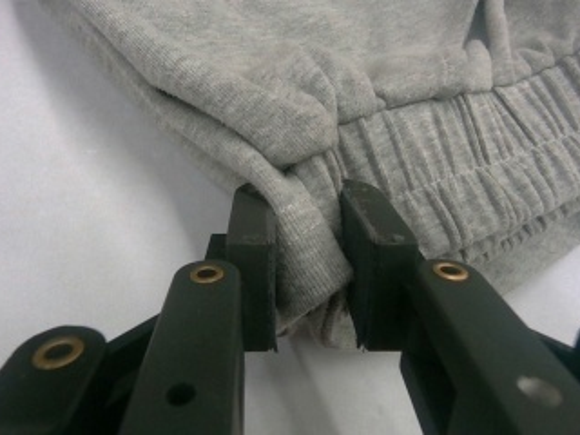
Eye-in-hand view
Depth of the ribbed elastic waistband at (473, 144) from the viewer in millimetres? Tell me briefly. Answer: About 115 mm from the camera.
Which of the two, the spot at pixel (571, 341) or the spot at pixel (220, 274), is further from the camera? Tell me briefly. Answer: The more distant is the spot at pixel (571, 341).
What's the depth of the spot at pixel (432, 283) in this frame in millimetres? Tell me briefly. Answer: The depth is 63 mm.
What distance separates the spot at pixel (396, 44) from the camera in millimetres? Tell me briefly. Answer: Roughly 141 mm.
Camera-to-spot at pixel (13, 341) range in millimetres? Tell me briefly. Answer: It's roughly 94 mm from the lens.
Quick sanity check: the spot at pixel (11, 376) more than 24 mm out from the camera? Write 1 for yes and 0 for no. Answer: 1
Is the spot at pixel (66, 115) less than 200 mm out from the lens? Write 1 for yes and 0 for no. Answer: 1
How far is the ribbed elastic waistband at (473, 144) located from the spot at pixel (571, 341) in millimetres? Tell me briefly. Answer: I get 70 mm.
